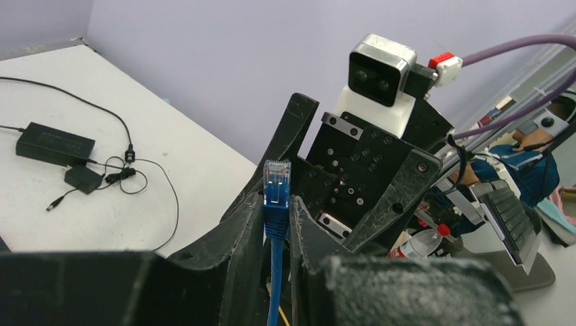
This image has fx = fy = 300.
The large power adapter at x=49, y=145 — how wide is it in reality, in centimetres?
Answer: 6.2 centimetres
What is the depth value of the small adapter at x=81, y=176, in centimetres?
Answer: 52.9 centimetres
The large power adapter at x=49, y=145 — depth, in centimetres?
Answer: 52.3 centimetres
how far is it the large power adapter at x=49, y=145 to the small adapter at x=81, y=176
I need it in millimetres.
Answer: 78 millimetres
